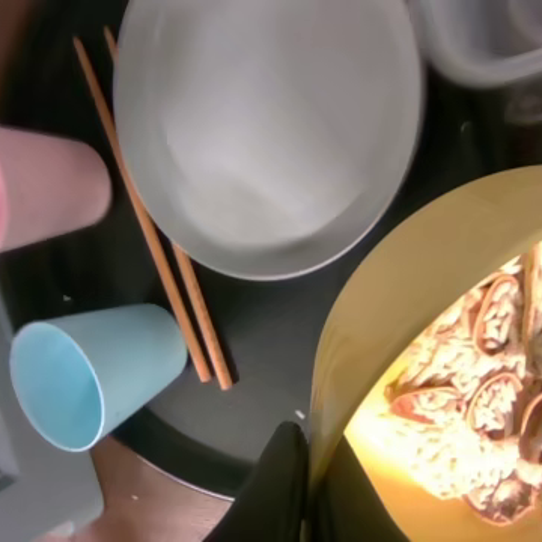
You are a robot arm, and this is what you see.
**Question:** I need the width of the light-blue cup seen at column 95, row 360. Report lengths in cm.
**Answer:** 6.7

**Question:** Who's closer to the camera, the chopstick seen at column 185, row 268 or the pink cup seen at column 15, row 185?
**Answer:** pink cup

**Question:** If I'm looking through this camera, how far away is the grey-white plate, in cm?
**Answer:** 26.6

